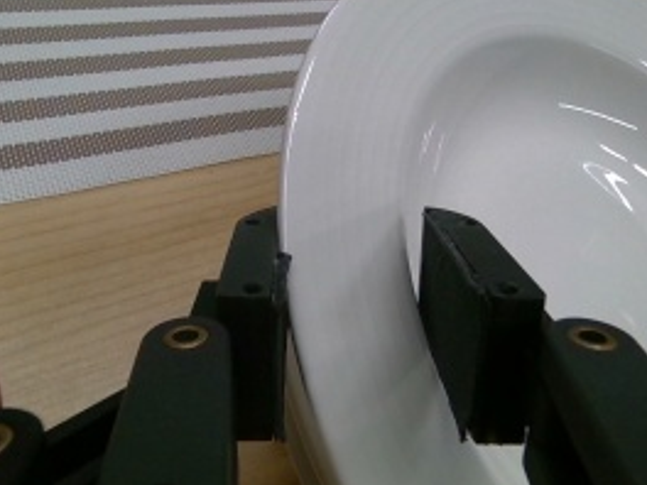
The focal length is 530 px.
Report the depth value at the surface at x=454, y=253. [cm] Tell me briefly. About 8.3 centimetres from the camera.
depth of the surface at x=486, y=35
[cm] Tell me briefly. About 14.4 centimetres from the camera.
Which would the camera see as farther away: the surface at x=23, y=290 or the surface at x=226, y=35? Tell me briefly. I'd go with the surface at x=226, y=35.
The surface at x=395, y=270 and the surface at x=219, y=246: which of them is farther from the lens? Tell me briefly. I'd go with the surface at x=219, y=246.
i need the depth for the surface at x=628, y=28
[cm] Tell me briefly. It's roughly 17.7 centimetres from the lens.
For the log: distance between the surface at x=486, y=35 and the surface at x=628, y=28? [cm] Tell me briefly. Estimated: 6.8 centimetres.
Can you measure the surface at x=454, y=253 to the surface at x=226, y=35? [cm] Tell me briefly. Around 20.8 centimetres.
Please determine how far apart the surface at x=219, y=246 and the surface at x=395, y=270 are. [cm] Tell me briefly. 9.6 centimetres or so.
